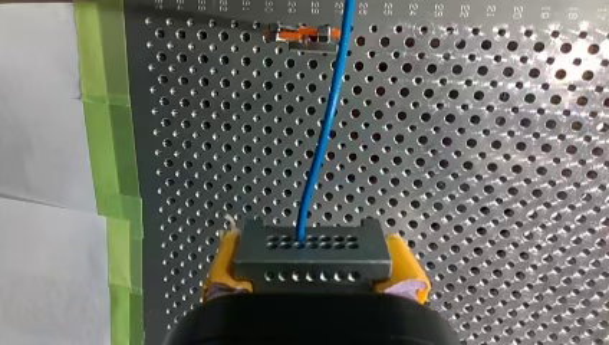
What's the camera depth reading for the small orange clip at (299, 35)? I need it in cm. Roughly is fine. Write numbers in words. Twenty-two centimetres
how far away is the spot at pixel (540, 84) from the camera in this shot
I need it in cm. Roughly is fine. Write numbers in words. Thirty-five centimetres
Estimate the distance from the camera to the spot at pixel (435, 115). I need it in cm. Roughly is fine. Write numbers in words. Thirty-seven centimetres
